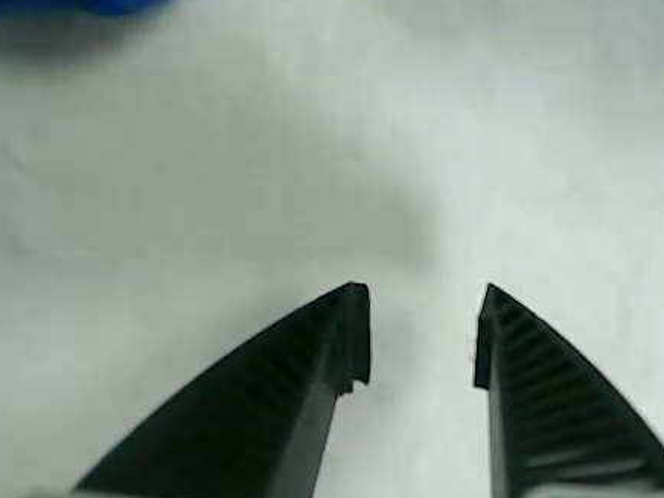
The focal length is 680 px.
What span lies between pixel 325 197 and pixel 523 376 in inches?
2.19

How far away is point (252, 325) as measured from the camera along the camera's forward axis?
0.471ft

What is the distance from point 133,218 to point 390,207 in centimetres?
5.1

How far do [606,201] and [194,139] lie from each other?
0.084m

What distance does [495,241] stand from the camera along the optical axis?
5.46 inches

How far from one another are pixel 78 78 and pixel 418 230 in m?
0.071

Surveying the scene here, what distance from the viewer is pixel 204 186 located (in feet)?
0.454

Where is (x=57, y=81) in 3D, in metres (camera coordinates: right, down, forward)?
(-0.052, -0.032, 0.135)

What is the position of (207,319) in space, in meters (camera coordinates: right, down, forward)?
(-0.025, 0.014, 0.143)

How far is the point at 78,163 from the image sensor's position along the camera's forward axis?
0.138m

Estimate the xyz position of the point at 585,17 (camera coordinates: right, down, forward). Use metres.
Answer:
(0.050, -0.046, 0.130)

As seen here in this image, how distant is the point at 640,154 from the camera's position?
134mm

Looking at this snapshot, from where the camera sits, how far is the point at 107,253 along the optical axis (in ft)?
0.464

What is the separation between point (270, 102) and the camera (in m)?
0.135

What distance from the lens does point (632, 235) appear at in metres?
0.138

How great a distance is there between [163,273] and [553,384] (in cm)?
8.0

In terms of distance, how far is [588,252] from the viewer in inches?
5.45

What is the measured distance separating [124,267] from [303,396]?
2.25 inches
